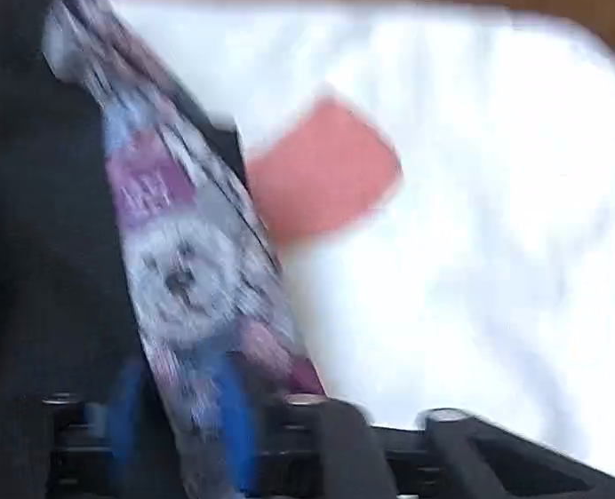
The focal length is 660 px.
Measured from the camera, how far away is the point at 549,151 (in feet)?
0.71

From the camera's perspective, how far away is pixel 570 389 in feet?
0.56

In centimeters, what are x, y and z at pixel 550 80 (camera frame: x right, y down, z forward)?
(9.3, -6.1, 22.9)

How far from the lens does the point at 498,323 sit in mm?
182

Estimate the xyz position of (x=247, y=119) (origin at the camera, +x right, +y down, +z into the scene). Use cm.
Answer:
(-2.0, -4.5, 22.5)

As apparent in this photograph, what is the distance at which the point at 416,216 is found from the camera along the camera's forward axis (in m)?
0.20

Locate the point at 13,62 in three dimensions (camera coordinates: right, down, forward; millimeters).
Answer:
(-98, -63, 200)

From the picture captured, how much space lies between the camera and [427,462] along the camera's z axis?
0.08 m

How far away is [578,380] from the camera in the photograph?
0.17 meters

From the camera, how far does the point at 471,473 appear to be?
7.5 centimetres

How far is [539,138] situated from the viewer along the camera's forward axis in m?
0.22

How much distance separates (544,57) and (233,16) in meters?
0.12

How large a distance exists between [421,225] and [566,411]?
0.07 metres

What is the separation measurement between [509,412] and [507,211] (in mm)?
66

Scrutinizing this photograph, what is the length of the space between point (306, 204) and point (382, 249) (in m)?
0.03

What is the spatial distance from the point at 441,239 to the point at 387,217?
0.059ft

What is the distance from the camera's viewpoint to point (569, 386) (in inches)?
6.76
